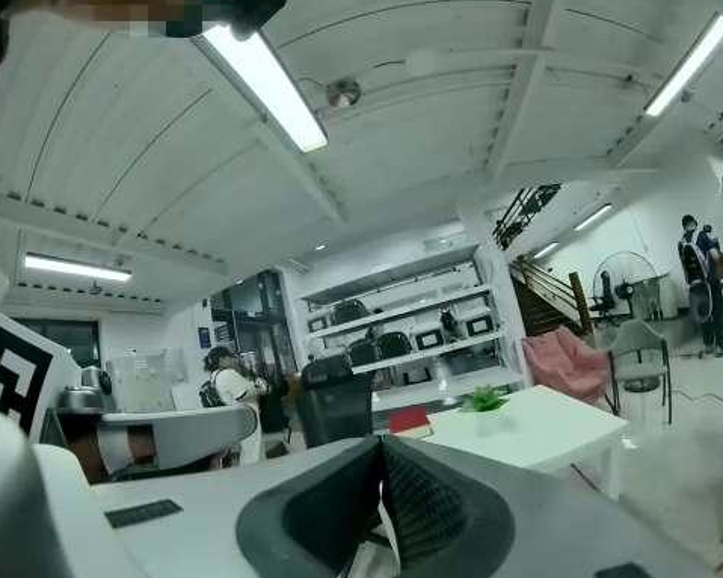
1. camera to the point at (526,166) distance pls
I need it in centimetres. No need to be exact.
243 cm
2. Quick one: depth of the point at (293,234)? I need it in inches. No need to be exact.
123 in
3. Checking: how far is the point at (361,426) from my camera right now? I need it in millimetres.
1187 mm
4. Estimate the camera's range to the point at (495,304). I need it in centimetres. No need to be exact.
208 cm
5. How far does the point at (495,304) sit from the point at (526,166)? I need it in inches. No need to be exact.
78 in
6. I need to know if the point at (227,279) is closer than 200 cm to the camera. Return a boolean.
False
